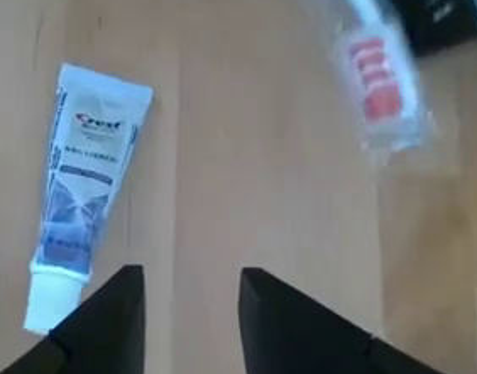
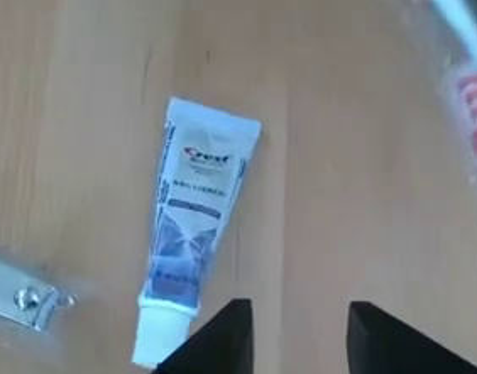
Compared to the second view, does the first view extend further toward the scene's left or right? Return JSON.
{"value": "right"}
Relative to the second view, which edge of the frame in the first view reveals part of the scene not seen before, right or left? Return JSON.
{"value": "right"}
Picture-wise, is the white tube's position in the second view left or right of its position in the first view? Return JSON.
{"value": "right"}
